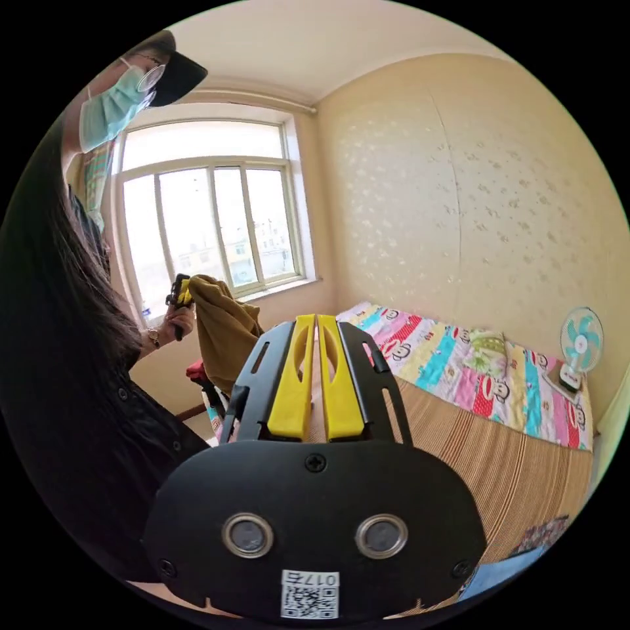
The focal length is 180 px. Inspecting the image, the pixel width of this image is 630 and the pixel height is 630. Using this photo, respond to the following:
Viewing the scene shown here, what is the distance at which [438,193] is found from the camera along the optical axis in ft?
2.939

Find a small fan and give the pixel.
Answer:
[577,354]

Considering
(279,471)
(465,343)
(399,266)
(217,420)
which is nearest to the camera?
(279,471)

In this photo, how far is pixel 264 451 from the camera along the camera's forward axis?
0.047 m

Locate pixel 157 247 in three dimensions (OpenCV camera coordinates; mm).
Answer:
(-1243, -597, 1063)

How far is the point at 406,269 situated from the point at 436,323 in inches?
19.13

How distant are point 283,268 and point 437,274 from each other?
144.2 cm

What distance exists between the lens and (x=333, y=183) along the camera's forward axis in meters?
1.530

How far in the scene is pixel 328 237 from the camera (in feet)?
5.938

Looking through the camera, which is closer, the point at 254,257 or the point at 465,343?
the point at 465,343

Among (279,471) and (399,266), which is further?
(399,266)

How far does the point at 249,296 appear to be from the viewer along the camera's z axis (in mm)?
1552

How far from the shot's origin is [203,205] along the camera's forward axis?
121.5cm

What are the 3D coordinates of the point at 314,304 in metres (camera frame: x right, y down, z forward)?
(0.003, -0.192, 1.912)

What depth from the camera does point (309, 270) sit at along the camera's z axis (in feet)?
6.104

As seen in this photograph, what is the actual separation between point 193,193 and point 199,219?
0.241 meters

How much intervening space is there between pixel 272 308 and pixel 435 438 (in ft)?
4.990

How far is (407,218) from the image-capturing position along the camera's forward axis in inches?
45.48
